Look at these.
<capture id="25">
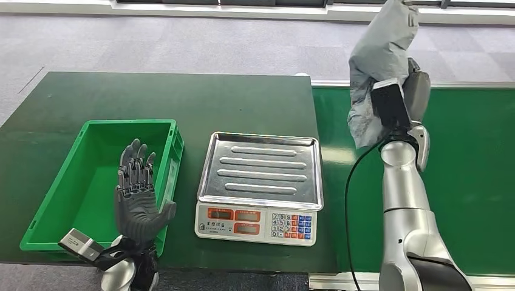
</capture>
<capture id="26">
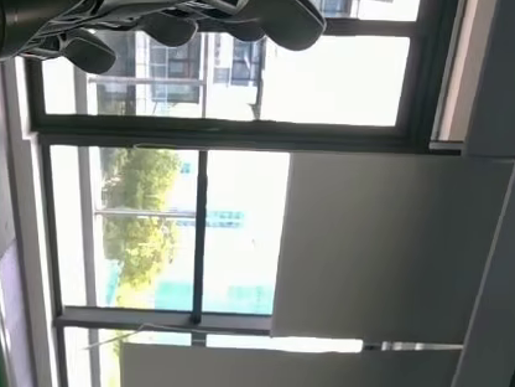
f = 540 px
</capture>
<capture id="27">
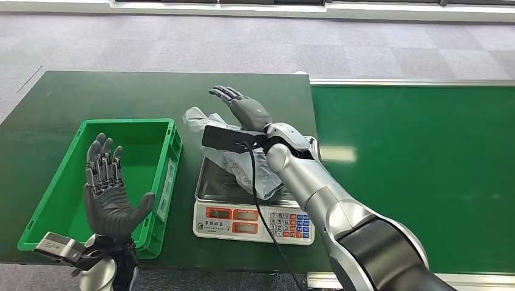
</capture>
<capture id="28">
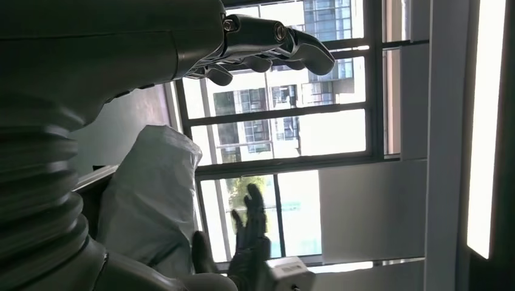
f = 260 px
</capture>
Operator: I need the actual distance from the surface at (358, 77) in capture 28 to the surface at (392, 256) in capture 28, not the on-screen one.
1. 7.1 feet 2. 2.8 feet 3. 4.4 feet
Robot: 1.
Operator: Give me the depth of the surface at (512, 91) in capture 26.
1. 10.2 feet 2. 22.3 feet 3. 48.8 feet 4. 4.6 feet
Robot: 1.
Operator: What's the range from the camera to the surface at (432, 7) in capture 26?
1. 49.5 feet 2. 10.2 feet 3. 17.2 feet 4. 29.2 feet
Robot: 2.
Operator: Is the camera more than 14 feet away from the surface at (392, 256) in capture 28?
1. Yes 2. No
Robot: 2.
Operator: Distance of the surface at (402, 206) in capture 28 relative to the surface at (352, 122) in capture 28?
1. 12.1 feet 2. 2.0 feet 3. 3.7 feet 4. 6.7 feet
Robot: 3.
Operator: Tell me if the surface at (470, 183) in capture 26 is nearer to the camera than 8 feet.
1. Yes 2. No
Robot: 2.
